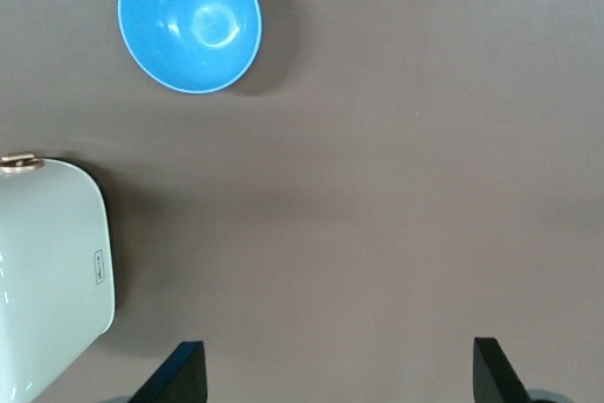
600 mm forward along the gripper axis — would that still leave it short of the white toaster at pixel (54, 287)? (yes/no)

no

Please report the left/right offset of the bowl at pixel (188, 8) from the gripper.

left by 17.5 cm

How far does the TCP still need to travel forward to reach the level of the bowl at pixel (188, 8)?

31.3 cm

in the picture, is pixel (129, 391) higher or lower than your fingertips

lower

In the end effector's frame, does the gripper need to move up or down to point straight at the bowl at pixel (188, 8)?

up

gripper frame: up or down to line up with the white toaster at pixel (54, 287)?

down

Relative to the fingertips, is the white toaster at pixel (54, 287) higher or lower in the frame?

higher

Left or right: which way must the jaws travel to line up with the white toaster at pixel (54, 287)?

left

